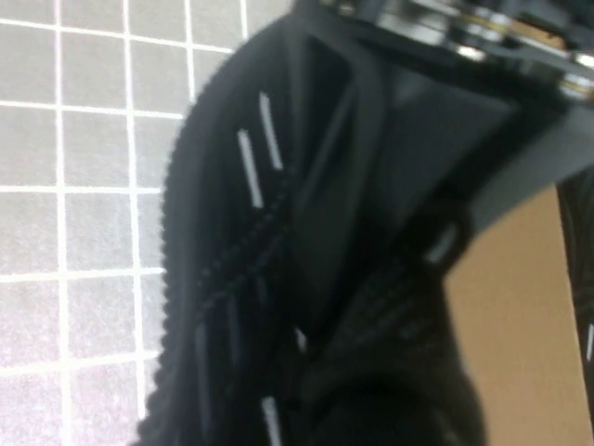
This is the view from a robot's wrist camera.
Query: Tell me how far into the scene point column 98, row 349 sits, measured from the camera. I need it in inches.
Result: 12.1 in
Query: How far does point column 559, row 252 sit from point column 44, row 432 (inches)?
Result: 11.3 in
Query: How far off is point column 135, row 69 from whoever took this picture (inches)?
Result: 13.5 in
Query: Point column 564, row 296 is how far from the camera (inches)?
Result: 11.8 in
